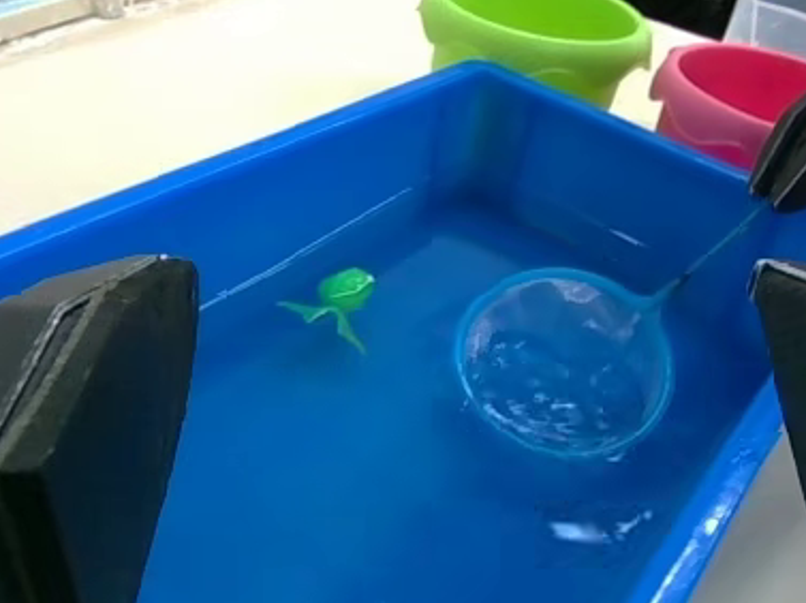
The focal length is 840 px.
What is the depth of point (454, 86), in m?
0.35
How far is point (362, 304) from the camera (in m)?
0.32
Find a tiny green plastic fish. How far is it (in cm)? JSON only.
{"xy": [349, 287], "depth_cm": 31.8}
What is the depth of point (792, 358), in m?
0.09
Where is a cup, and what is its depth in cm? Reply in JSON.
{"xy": [552, 50], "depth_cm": 38.8}
